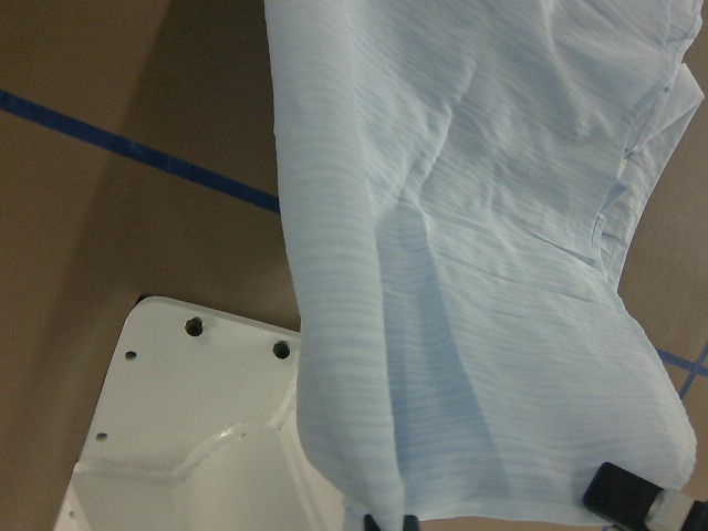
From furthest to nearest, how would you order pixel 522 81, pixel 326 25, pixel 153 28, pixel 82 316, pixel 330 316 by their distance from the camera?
1. pixel 522 81
2. pixel 82 316
3. pixel 153 28
4. pixel 326 25
5. pixel 330 316

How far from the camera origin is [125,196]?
0.986ft

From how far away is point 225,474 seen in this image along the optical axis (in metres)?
0.328

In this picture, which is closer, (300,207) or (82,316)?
(300,207)

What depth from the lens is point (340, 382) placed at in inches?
6.31

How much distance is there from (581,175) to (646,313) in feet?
0.518

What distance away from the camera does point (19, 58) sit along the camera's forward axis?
0.875 ft

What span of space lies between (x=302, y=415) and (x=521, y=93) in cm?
28.8

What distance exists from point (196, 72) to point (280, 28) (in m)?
0.124

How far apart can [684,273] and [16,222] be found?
1.710ft

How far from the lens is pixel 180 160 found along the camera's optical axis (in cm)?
30.4

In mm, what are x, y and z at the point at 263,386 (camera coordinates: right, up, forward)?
(-60, -78, 342)

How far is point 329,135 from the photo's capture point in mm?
185

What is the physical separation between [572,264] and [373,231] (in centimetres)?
25.2

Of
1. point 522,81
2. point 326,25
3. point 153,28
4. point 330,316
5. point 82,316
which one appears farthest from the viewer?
point 522,81

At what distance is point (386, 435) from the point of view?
0.158 meters

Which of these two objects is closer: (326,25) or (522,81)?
(326,25)

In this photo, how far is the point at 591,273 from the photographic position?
0.389m

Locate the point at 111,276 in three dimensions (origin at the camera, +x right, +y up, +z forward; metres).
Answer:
(-0.147, -0.004, 0.311)

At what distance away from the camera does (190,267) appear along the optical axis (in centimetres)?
32.3

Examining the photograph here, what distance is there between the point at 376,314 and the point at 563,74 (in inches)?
11.25

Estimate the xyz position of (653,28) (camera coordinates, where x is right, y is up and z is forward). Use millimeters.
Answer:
(222, 179, 381)
